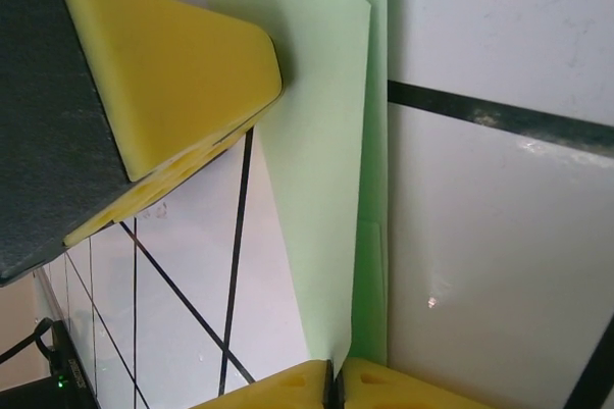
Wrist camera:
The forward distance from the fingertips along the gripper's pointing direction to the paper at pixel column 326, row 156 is 2 cm.
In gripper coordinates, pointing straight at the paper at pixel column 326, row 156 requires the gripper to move up.
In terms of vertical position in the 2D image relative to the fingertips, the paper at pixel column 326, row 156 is further up.
